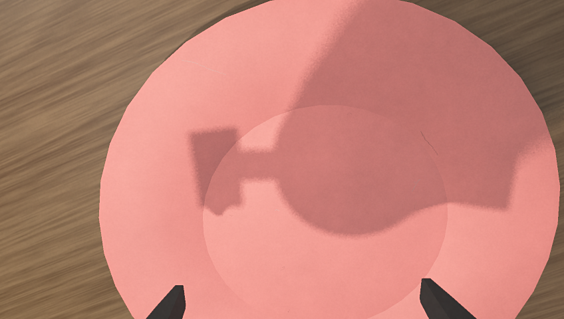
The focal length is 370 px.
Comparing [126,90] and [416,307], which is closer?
[126,90]

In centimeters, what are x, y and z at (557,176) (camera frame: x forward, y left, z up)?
(18.0, -13.6, -0.8)

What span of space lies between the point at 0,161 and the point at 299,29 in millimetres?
173

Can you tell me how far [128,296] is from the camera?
20.1cm

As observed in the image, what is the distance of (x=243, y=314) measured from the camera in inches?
8.58

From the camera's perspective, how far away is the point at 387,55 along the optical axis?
0.552ft

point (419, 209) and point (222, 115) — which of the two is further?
point (419, 209)

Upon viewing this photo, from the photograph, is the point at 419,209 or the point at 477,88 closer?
the point at 477,88

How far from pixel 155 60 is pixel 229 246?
10.7 centimetres

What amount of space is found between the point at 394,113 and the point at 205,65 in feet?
0.312

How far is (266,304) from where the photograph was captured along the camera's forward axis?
0.218 meters

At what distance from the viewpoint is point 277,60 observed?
16.9 cm

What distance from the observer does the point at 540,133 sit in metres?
0.174

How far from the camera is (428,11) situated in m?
0.158

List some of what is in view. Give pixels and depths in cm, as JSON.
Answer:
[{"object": "plate", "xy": [330, 169], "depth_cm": 19.3}]

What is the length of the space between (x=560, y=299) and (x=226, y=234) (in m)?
0.205

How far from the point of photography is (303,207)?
0.656ft

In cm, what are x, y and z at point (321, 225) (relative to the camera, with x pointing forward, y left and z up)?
(20.3, -2.2, -3.7)
